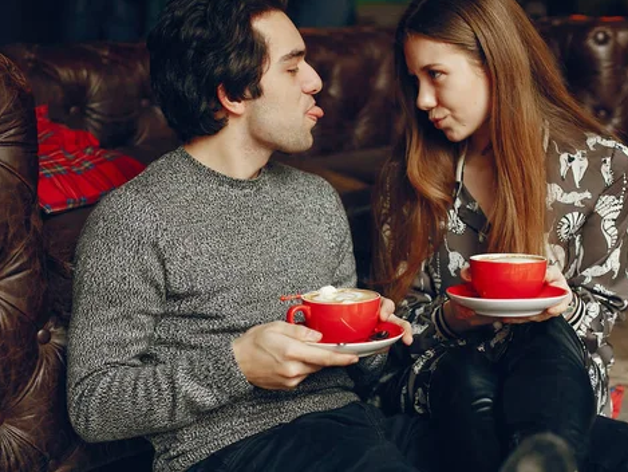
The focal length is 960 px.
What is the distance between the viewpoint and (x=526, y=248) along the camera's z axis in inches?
76.7

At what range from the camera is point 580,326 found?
1.91 m

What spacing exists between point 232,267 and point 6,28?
349 cm

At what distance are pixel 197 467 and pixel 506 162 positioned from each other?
870mm

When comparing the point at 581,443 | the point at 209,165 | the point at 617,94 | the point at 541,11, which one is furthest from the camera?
the point at 541,11

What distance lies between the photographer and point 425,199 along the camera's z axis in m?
2.11

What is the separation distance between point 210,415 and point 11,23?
12.0 ft

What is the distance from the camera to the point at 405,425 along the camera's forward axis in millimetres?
1891

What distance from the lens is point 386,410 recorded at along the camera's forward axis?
2.06 metres

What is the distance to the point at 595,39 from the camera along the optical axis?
3510 millimetres

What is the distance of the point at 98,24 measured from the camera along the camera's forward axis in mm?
4425

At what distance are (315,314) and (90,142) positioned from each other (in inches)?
44.7

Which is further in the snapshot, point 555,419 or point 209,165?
point 209,165

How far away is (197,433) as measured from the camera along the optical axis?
1747 mm

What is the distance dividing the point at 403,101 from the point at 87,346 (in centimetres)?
92

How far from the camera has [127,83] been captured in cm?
290

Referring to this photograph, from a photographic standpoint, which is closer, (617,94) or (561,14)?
(617,94)

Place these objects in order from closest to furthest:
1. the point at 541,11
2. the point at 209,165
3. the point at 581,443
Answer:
1. the point at 581,443
2. the point at 209,165
3. the point at 541,11

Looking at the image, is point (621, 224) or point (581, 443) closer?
point (581, 443)

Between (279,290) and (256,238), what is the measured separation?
0.36 feet

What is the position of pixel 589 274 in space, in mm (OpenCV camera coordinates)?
(564, 78, 1962)

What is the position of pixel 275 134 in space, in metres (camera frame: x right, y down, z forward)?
(-0.08, -0.20, 1.91)

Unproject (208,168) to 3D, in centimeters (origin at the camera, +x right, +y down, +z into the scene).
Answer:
(-21, -13, 188)
